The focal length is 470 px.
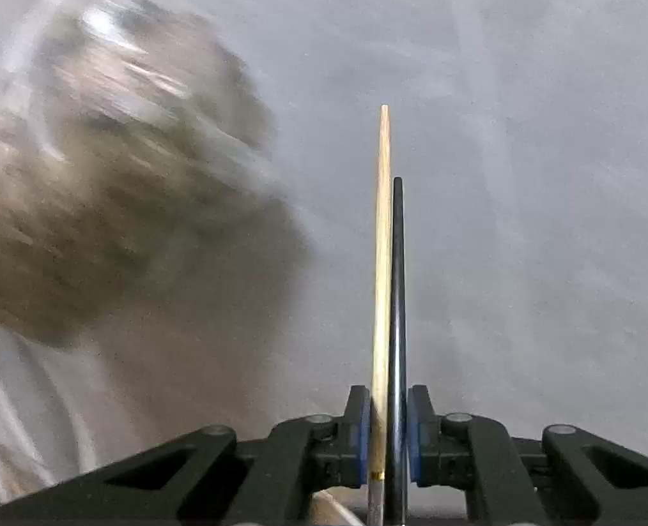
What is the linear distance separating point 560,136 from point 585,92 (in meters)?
0.033

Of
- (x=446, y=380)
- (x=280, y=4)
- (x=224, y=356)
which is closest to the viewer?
(x=280, y=4)

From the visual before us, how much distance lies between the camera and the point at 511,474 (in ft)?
0.224

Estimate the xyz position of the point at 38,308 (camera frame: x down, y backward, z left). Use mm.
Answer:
(30, -296, 207)

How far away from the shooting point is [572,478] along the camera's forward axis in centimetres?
6.9

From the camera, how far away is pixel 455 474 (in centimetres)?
8.5

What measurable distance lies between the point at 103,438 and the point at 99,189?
51.1 centimetres

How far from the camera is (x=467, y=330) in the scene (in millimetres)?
327

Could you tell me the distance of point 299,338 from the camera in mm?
393

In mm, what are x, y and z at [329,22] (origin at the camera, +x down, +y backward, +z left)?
(-165, -298, 0)

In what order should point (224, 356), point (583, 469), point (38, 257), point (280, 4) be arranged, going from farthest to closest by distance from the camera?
point (224, 356) → point (280, 4) → point (38, 257) → point (583, 469)

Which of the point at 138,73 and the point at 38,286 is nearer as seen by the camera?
the point at 138,73

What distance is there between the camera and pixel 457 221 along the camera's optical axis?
30.5 cm

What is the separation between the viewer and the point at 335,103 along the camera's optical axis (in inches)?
12.42

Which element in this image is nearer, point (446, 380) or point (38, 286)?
point (38, 286)

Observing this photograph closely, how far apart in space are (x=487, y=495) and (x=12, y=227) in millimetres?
315

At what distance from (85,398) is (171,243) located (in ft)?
1.451

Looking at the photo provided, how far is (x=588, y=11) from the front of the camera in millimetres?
224

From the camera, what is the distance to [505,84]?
26.3cm

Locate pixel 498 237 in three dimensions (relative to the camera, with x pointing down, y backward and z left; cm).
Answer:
(-1.8, -29.7, -11.3)

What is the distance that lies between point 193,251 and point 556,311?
9.94 inches

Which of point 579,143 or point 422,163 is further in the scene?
point 422,163

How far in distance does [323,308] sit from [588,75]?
256 millimetres
